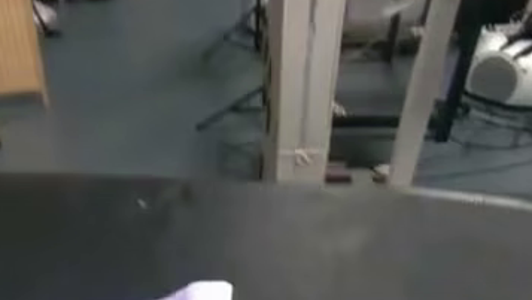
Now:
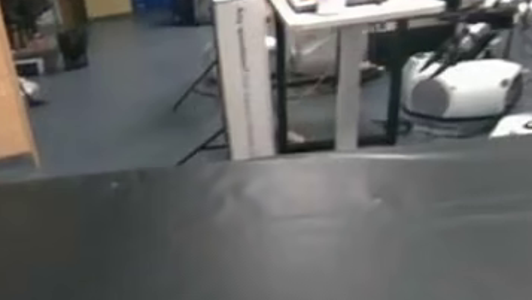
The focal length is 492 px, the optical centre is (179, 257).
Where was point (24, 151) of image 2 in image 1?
[33, 89]
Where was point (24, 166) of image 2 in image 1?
[32, 106]
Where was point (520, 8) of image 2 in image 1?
out of view
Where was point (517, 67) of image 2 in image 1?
out of view
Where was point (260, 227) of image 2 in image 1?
out of view
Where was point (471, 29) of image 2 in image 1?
out of view
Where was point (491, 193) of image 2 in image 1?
out of view
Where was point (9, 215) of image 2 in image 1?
out of view
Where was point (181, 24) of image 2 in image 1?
out of view
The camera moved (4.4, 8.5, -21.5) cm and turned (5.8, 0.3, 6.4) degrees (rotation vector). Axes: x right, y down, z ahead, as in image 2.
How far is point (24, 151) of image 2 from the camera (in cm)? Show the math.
Same point in image 1: (33, 89)
Lens distortion: small
Corrected for the turn = (33, 89) rotated by (-5.8, -0.3, -6.4) degrees = (20, 159)
Shift in y = 159 - 151 = 8 px, too small to triangulate
Estimated depth: about 277.8 cm
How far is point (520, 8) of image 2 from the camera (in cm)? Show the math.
Same point in image 1: out of view, so can't triangulate
Estimated depth: about 123.2 cm
